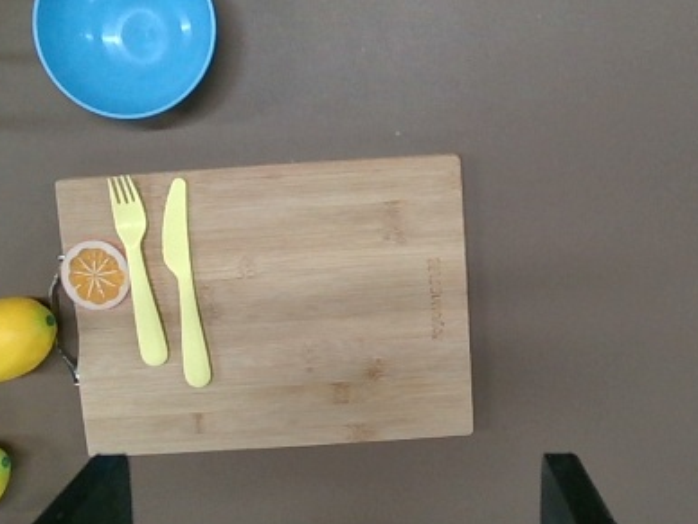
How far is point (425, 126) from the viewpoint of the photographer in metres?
0.562

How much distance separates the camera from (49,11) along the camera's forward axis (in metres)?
0.511

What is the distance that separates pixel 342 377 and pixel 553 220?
21.9 cm

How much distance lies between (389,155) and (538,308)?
0.181m

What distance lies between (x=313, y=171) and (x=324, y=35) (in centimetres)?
11.1

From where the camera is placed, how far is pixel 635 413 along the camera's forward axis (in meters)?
0.602

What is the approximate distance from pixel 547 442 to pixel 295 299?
0.251m

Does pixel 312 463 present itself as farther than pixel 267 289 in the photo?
Yes

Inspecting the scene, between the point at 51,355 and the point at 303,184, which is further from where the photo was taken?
the point at 51,355

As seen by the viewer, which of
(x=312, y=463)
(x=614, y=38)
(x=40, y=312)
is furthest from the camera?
(x=312, y=463)

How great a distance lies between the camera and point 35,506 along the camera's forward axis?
25.31 inches

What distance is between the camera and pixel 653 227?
570mm

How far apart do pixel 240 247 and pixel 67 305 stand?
158mm

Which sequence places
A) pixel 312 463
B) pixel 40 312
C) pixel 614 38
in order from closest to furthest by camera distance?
pixel 614 38 < pixel 40 312 < pixel 312 463

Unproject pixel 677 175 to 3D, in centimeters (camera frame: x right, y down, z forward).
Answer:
(27.2, -7.1, 56.1)

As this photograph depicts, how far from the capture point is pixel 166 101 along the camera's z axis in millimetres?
528

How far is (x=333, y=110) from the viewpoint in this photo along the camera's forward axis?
56.2cm

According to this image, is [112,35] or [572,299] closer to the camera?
[112,35]

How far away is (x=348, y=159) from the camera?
1.868 ft

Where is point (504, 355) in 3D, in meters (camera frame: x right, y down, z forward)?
(0.133, 0.079, 0.597)

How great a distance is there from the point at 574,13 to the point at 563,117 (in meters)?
0.084

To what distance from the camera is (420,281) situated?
1.884 feet

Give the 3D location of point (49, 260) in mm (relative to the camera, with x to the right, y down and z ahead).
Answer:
(-251, -2, 596)
